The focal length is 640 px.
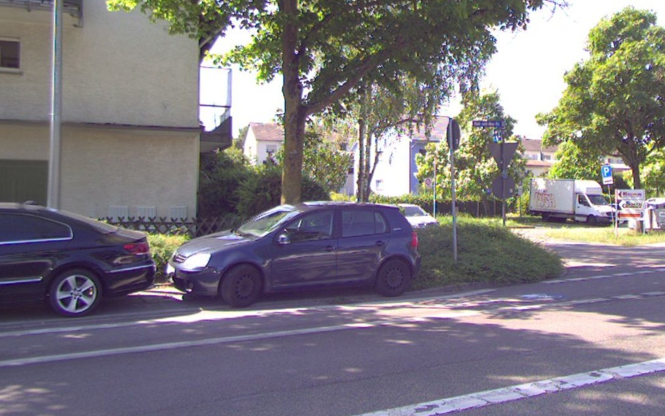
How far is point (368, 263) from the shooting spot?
10305mm

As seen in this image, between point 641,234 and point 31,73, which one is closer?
point 31,73

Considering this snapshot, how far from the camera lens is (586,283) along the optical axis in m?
10.9

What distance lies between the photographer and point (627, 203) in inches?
1019

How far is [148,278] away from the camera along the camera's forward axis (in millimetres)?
9250

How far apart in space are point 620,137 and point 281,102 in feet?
69.9

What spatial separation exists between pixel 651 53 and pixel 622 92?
101 inches

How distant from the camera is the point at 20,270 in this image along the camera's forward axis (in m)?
8.32

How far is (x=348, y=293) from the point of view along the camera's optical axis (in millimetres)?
10337

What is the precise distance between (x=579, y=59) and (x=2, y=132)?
22.9 meters

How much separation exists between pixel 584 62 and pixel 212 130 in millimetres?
16662

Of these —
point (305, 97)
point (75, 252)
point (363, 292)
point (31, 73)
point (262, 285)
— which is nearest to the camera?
point (75, 252)

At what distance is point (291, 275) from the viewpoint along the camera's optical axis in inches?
384

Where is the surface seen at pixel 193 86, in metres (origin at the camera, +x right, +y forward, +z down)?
(-4.04, 18.91, -3.45)

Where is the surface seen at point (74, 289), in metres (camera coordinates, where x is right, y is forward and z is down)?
(-3.37, 8.70, 1.02)

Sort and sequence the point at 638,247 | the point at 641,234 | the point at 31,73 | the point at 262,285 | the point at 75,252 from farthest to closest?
the point at 641,234 > the point at 638,247 > the point at 31,73 > the point at 262,285 > the point at 75,252

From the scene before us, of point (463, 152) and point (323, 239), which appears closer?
point (323, 239)

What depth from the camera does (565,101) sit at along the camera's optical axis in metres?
27.4

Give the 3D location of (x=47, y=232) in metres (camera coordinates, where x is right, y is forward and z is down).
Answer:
(-3.63, 8.49, 0.30)

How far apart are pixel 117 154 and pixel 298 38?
7379mm

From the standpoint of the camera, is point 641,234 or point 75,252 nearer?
point 75,252

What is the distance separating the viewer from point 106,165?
18015 millimetres

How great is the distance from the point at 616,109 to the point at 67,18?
880 inches
